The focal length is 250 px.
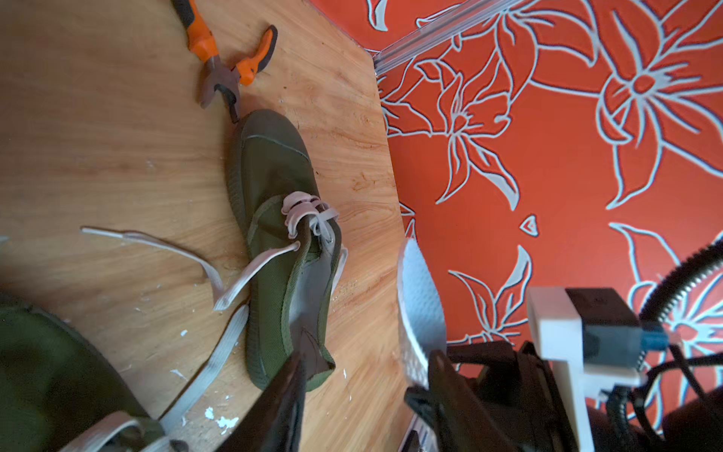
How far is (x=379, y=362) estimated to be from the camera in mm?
426

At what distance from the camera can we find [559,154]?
0.50 metres

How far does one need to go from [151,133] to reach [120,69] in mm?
45

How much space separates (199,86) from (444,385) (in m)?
0.30

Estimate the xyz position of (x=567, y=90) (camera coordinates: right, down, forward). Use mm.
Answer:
(383, -229, 481)

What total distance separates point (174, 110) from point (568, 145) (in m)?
0.62

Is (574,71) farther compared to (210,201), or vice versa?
(574,71)

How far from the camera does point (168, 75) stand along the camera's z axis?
22.0 centimetres

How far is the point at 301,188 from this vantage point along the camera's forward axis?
0.27 metres

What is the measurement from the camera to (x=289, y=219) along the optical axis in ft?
0.68

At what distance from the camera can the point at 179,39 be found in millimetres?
232

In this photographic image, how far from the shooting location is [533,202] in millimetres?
530

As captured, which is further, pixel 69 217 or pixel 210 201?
pixel 210 201

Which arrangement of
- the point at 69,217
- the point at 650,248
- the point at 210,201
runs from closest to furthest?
the point at 69,217 → the point at 210,201 → the point at 650,248

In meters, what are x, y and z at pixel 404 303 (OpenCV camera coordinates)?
(0.025, 0.050, 0.161)

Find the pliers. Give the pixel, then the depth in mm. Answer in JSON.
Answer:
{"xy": [223, 74], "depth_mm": 244}

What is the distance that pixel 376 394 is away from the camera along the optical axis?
1.326 ft

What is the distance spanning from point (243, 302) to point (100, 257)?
0.358 ft
